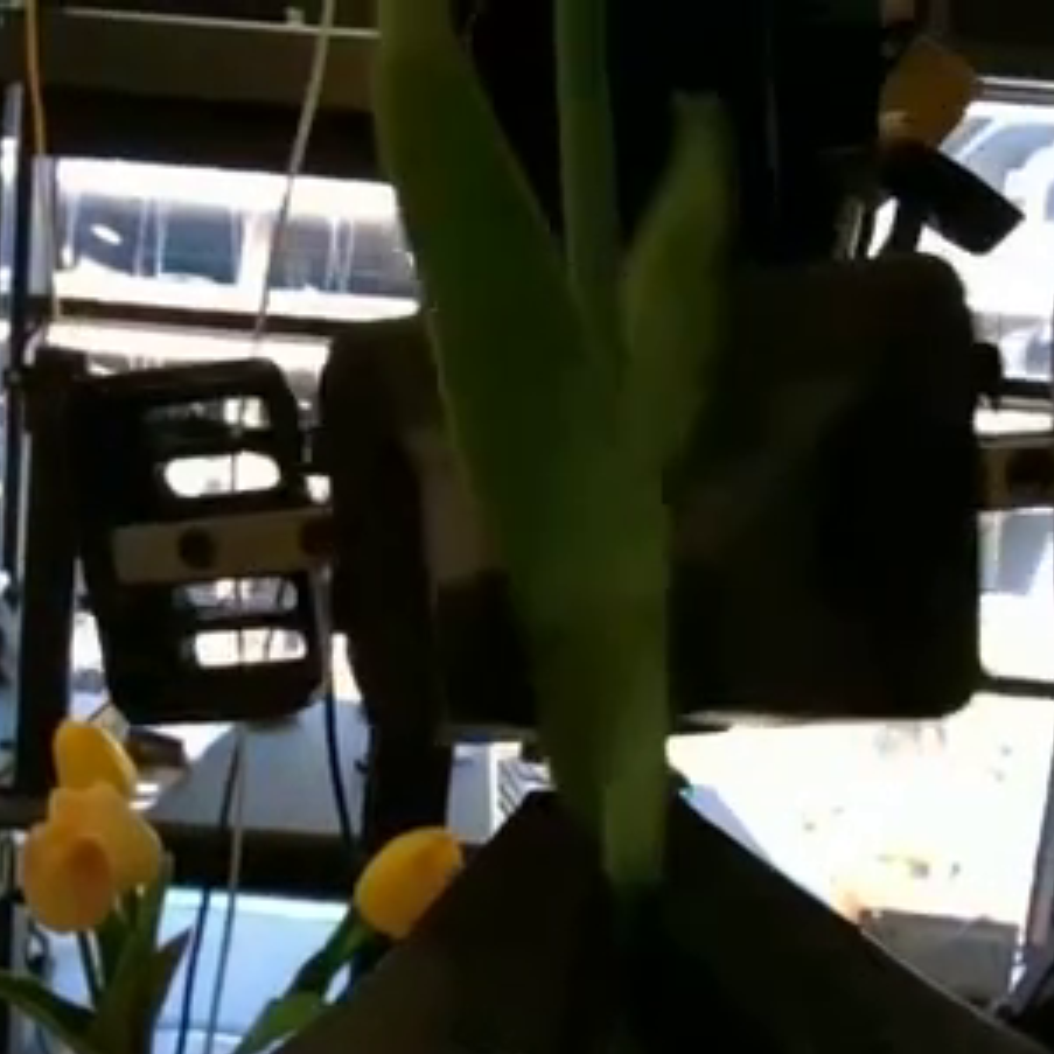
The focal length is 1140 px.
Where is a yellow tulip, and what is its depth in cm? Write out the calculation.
Position in the image: (404, 877)
Edges: (369, 921), (442, 832)
Size in pixels = sqrt((442 - 369)^2 + (921 - 832)^2) = 115 px
True size: about 4.5 cm
Distance from the camera = focal length * true size / size in pixels = 1140 * 4.5 / 115 = 44.6 cm
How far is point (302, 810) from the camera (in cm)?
104.1
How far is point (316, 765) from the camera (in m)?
1.182
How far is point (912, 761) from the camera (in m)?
3.490
